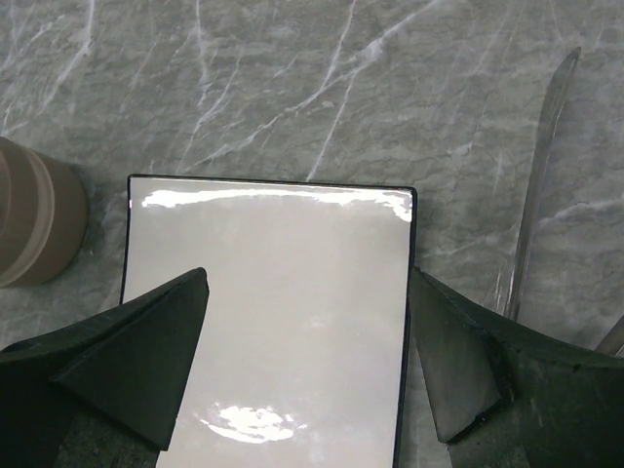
### Of the surface at (x=80, y=292) and the surface at (x=563, y=277), is the latter farther from the camera? Reply YES or NO.
NO

### Of the surface at (x=395, y=391) and the surface at (x=358, y=92), is the latter farther from the camera? Reply YES or NO.
YES

### Determine whether the surface at (x=253, y=189) is positioned at a distance of less than 5 in from the camera. Reply YES or NO.
NO

### Range to the lunch box at (x=34, y=224), in inches? No need to be exact.
11 in

### how far away is the surface at (x=235, y=355) from the camera in this shot
Answer in inches. No need to be exact.
11 in

### Using depth, how far is the lunch box at (x=34, y=224) from the surface at (x=80, y=292), in inches? No need to be exact.
3 in

### Where along the depth axis is the surface at (x=323, y=66), counting from the camera, in inches? No need to be exact.
12 in

